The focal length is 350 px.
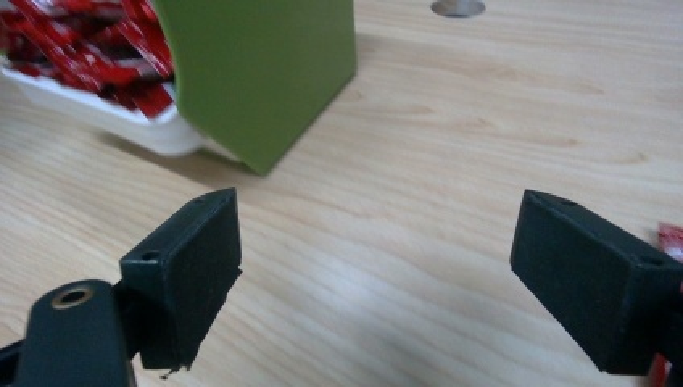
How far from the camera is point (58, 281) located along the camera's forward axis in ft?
0.553

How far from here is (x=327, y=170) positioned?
202mm

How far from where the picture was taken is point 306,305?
0.150 meters

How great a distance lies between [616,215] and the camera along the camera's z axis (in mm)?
165

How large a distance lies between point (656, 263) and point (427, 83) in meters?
0.210

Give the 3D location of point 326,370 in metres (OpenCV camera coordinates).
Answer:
(-0.006, 0.067, 0.133)

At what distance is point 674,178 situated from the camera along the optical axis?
17.7 cm

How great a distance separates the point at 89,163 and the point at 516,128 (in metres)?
0.270

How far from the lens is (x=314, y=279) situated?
15.8 centimetres

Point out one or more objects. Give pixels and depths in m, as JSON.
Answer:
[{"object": "green box", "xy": [264, 73], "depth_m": 0.171}, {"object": "tray", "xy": [120, 116], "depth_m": 0.147}]

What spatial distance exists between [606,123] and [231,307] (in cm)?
23.2

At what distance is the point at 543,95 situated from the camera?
0.754ft

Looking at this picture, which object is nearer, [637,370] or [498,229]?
[637,370]

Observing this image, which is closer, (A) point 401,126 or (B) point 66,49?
(B) point 66,49

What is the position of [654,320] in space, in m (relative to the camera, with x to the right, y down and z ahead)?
(0.057, 0.023, 0.063)

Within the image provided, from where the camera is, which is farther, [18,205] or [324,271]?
[18,205]

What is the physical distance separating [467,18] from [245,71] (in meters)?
0.244

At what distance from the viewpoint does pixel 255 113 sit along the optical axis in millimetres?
175
